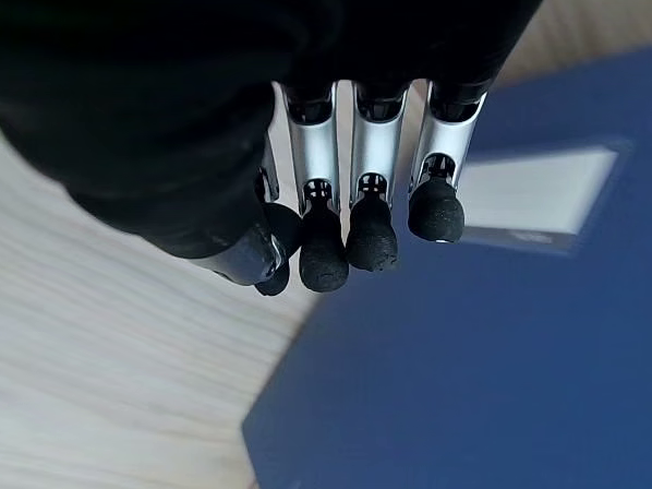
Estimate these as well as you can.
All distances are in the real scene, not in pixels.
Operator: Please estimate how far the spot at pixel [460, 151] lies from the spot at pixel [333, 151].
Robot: 4.4 cm
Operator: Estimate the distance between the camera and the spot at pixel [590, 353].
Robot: 15.7 cm
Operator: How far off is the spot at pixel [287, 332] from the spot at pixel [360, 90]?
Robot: 21.2 cm
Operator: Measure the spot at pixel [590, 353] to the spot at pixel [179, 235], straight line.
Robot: 17.9 cm
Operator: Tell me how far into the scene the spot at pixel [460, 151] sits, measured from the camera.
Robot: 12.1 cm
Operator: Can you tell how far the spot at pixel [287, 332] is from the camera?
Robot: 28.1 cm
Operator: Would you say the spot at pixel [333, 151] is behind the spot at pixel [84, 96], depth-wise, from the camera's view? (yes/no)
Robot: Yes
